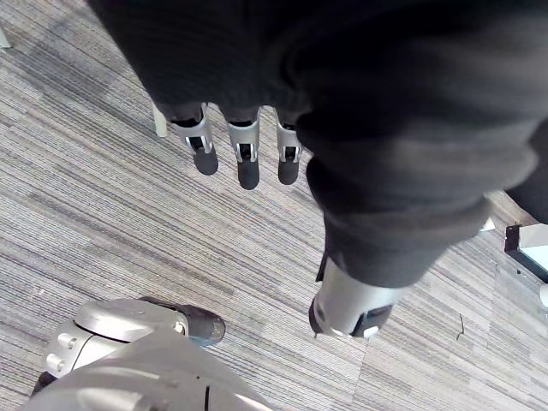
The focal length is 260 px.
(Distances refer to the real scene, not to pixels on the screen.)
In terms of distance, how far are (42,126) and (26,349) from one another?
0.424 metres

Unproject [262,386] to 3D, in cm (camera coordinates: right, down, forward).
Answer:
(-4.2, 38.4, 57.7)

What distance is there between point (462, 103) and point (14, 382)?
0.699 meters

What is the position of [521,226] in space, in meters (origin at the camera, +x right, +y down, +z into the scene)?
(0.943, 0.051, 1.014)

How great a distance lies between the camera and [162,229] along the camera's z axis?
0.566m

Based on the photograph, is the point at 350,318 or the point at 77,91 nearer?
the point at 350,318

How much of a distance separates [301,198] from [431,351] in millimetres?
588

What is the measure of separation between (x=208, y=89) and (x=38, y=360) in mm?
625

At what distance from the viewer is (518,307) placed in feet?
2.978

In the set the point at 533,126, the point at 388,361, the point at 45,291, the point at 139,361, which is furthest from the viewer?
the point at 388,361

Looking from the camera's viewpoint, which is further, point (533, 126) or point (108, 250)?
point (108, 250)

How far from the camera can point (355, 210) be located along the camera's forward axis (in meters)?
0.071

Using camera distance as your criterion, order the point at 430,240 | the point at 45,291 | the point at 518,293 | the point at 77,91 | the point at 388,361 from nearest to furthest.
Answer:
the point at 430,240, the point at 45,291, the point at 77,91, the point at 388,361, the point at 518,293

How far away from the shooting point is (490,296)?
87.7cm

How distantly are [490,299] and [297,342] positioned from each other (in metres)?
0.711

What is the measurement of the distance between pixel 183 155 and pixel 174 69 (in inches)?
22.82

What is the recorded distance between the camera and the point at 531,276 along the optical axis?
96.4 centimetres

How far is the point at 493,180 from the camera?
2.41 inches

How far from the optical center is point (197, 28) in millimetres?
61

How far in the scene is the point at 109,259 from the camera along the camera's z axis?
0.522 metres

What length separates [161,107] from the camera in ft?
0.469

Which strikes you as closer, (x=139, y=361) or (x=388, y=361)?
(x=139, y=361)

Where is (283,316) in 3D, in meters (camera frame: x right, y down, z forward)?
(0.006, 0.248, 0.624)
